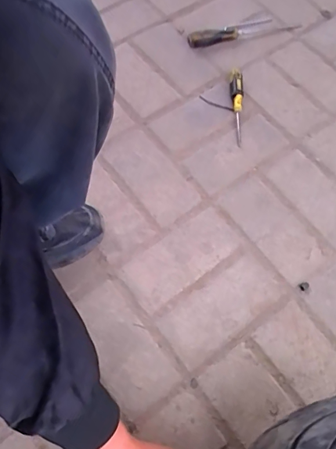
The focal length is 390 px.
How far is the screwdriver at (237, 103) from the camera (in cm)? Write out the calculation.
Edge pixels: (235, 69), (240, 146)
Physical size across the line of sight ~ 14.0 cm
Size in the image = sqrt((240 - 235)**2 + (146 - 69)**2) = 77 px
Distance from the camera = focal length * physical size / size in the image = 390 * 14.0 / 77 = 70.9 cm
